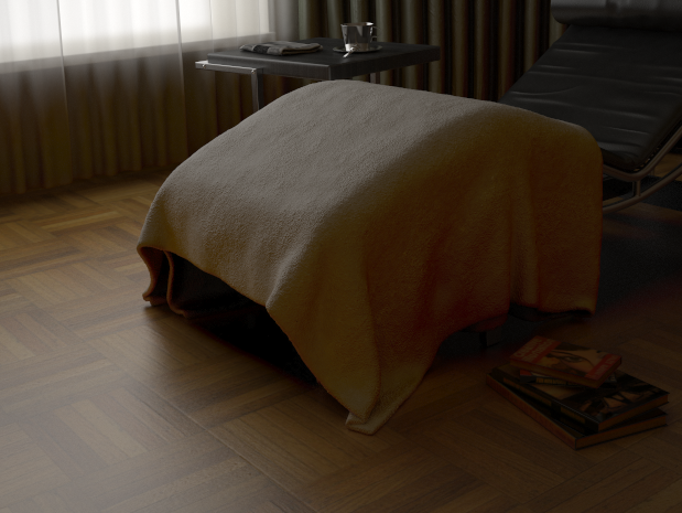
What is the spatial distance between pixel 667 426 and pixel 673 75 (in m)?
1.12

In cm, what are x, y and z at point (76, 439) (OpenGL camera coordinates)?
(-48, -33, -178)

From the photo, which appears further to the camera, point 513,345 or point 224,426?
point 513,345

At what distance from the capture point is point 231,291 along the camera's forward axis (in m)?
2.35

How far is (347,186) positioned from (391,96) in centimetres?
40

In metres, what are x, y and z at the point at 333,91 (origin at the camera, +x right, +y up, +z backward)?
(-0.02, 0.39, -2.28)

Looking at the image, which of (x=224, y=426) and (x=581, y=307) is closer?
(x=224, y=426)

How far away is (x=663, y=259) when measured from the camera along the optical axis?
8.58 ft

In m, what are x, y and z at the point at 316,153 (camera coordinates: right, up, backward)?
(-0.05, 0.21, -2.00)

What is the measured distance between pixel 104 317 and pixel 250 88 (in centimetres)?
169

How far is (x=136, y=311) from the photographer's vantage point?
7.71 ft

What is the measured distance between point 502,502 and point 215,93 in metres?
2.42

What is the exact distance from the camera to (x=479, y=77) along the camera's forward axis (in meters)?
3.78

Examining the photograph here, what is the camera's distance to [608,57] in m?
2.73

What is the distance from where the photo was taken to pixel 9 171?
3258 millimetres

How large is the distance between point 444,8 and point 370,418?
2.28 meters

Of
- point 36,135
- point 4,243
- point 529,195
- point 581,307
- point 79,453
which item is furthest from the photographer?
point 36,135

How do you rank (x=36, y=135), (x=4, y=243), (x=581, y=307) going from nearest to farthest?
1. (x=581, y=307)
2. (x=4, y=243)
3. (x=36, y=135)

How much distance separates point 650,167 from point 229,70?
1.22m

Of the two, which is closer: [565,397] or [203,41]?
[565,397]

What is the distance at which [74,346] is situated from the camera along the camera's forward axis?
216cm

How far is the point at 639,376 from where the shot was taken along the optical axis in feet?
6.48

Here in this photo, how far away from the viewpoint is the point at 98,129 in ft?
11.3
